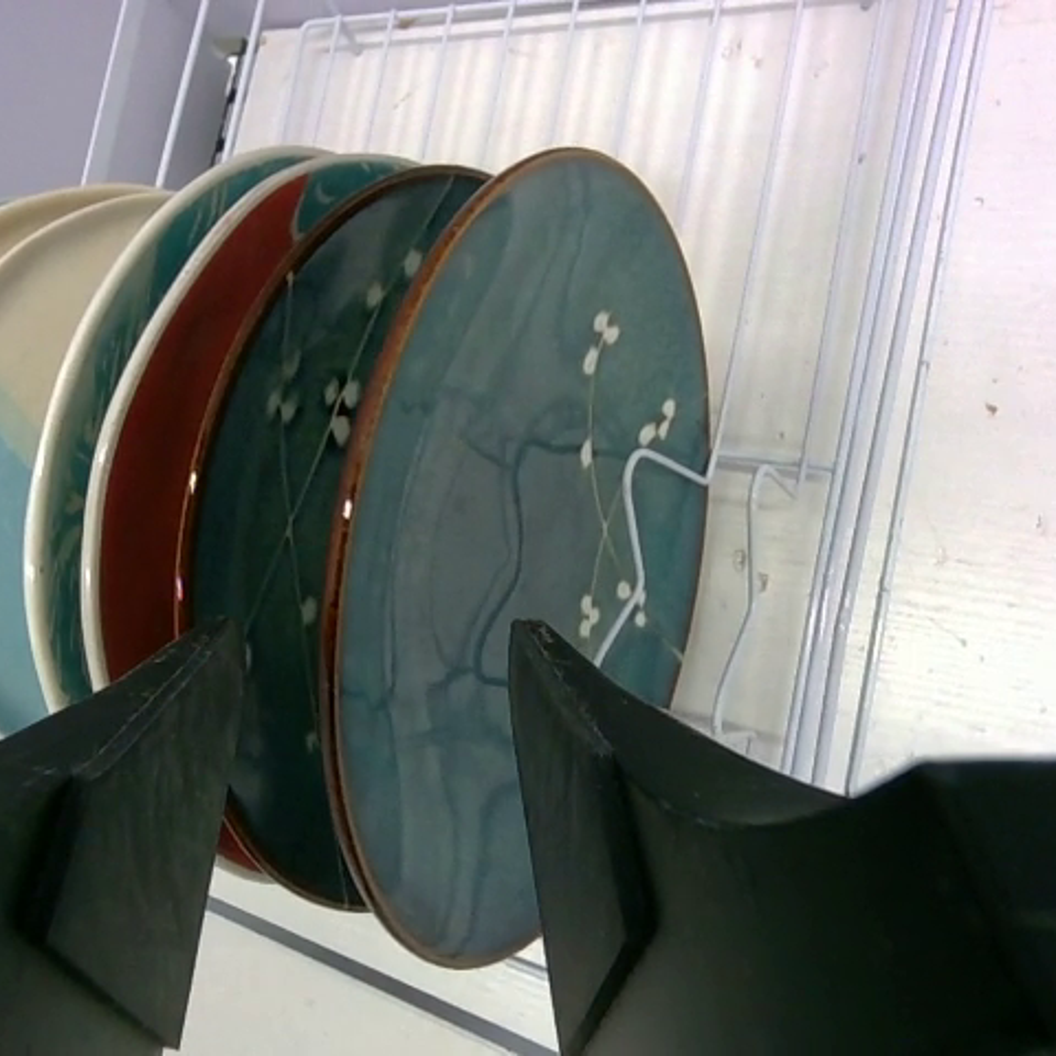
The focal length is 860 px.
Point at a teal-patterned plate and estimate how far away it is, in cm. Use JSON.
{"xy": [271, 471], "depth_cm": 20.6}
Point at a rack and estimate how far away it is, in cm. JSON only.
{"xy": [793, 130], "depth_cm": 33.7}
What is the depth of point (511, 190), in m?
0.191
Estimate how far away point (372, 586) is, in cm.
17.0
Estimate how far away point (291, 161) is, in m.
0.227
